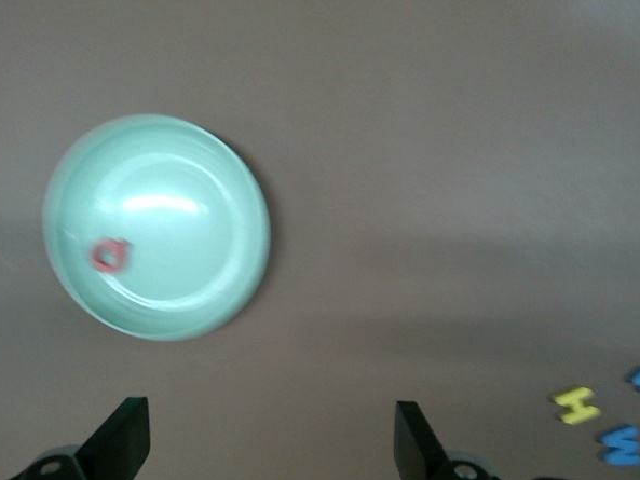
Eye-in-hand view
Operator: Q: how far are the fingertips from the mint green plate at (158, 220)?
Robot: around 28.2 cm
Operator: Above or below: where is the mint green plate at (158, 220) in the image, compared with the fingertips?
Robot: above
